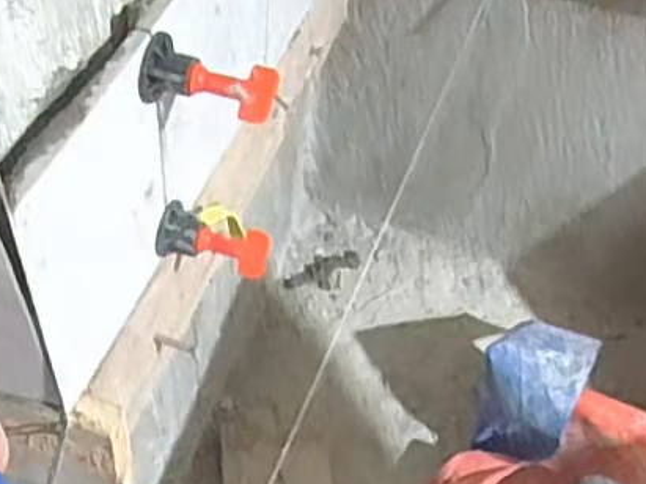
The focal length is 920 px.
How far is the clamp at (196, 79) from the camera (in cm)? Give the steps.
Edges: (140, 64), (278, 89)
True size ~ 6.3 cm
Apparent size = sqrt((278 - 140)**2 + (89 - 64)**2) = 140 px
Depth = focal length * true size / apparent size = 920 * 6.3 / 140 = 41.4 cm
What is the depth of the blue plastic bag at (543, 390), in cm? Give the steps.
Edges: (549, 324), (509, 458)
True size ~ 12.6 cm
Apparent size = sqrt((549 - 509)**2 + (458 - 324)**2) = 140 px
Depth = focal length * true size / apparent size = 920 * 12.6 / 140 = 82.8 cm
